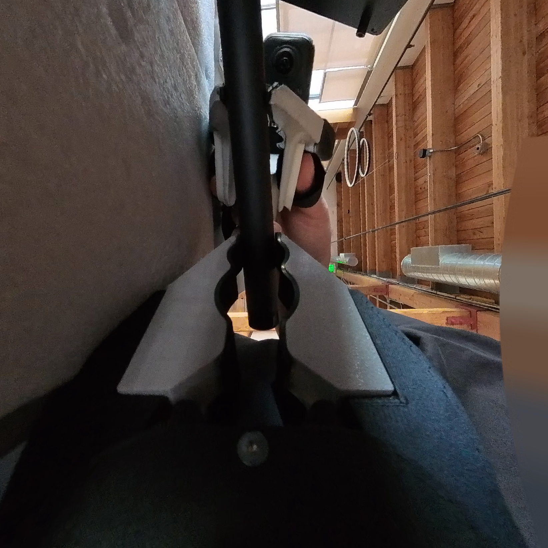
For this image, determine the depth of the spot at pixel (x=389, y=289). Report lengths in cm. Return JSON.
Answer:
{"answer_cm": 491.7}
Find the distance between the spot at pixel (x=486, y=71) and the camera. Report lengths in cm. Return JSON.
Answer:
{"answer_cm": 315.8}
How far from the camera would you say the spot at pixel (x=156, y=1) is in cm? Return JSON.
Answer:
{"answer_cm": 10.8}
